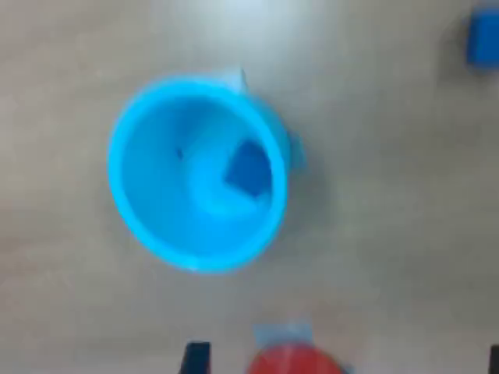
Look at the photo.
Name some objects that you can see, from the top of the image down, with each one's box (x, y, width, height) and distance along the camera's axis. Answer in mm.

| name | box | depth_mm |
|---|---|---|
| blue cube | [467, 8, 32, 61] | 248 |
| light blue cup | [108, 79, 183, 194] | 327 |

